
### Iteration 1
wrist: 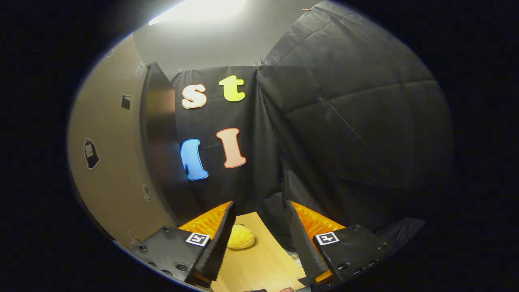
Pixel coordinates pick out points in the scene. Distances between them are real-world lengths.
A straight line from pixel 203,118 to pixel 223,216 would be 72.7 cm long.

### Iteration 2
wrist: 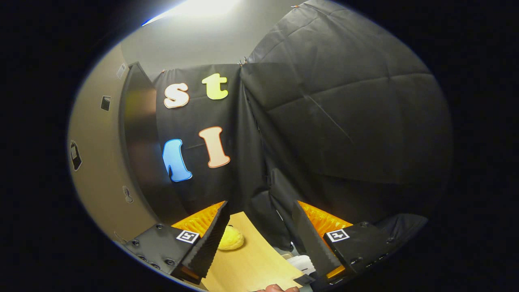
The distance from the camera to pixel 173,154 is 58.0 cm.
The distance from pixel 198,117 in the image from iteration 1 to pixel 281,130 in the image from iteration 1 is 49.5 cm.
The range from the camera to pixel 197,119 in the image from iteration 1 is 67.9 cm.
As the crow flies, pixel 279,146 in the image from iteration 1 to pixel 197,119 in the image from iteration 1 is 53.9 cm.
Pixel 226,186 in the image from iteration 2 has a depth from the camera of 76.1 cm.
